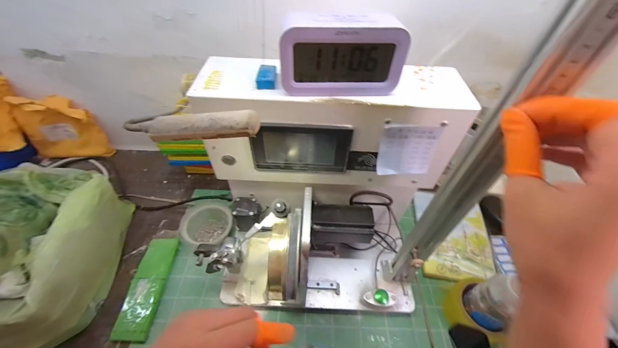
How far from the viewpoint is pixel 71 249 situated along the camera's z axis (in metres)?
0.415

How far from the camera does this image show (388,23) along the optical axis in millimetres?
265

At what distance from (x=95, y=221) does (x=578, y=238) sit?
63.3 cm

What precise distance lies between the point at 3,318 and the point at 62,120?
0.459 meters

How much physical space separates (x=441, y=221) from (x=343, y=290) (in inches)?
9.41

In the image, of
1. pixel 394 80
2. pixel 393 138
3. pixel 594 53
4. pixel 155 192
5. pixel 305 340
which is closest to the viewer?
pixel 594 53

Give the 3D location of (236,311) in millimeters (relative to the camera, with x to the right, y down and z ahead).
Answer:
(-68, 129, 244)

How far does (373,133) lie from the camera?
0.339m

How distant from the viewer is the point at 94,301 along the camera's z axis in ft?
1.488

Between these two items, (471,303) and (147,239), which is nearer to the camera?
(471,303)

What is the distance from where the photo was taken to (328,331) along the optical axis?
1.479 feet

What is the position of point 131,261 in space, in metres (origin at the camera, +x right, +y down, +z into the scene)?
(-0.356, 0.175, 0.521)

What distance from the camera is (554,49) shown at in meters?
0.172

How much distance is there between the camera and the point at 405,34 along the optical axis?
10.50 inches

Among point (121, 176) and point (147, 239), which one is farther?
point (121, 176)

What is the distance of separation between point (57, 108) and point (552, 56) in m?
0.847

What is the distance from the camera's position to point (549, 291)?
0.591 feet

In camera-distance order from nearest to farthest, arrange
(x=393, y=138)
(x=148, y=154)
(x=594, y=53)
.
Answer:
(x=594, y=53) < (x=393, y=138) < (x=148, y=154)

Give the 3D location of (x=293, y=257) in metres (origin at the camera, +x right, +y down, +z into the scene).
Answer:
(-0.020, 0.106, 0.331)

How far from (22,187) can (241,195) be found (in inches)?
15.44

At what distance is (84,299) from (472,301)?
649 mm

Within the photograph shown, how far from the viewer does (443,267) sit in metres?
0.515
